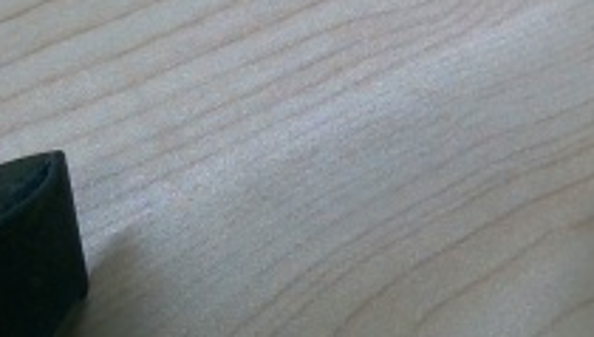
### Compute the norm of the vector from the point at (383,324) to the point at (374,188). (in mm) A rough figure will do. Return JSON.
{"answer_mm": 22}

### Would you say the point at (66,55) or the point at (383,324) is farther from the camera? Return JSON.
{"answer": "point at (66,55)"}

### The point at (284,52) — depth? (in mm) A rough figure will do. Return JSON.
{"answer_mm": 113}

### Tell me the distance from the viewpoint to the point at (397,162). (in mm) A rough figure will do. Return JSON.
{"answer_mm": 103}

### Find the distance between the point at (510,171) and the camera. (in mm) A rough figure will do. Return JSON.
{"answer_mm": 102}

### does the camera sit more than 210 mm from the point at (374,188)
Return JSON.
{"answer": false}

